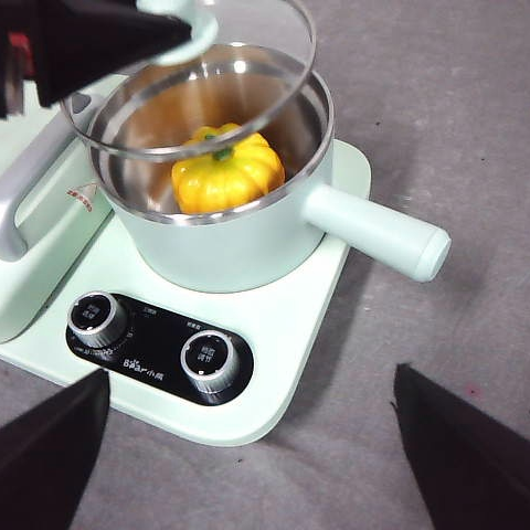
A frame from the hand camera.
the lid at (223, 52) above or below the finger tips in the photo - above
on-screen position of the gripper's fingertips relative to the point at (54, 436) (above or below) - above
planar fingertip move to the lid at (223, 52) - 1.9 cm left / 8.3 cm up
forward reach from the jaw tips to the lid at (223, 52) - 27.2 cm
